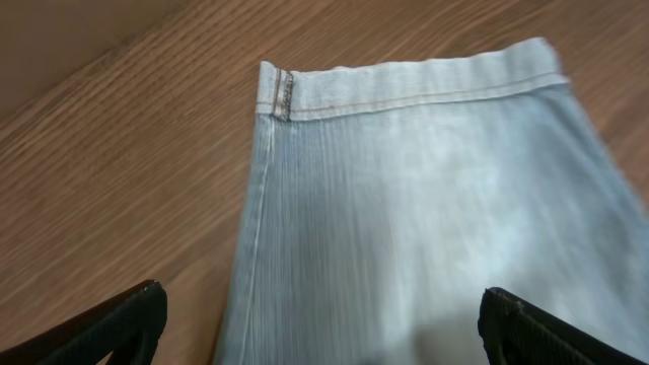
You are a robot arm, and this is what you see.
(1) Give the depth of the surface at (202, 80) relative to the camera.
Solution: The camera is 232 mm from the surface at (202, 80).
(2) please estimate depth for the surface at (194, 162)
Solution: Maybe 215 mm.
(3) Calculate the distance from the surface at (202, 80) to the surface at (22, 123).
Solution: That's roughly 133 mm.
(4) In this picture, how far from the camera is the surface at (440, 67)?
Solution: Looks like 220 mm.
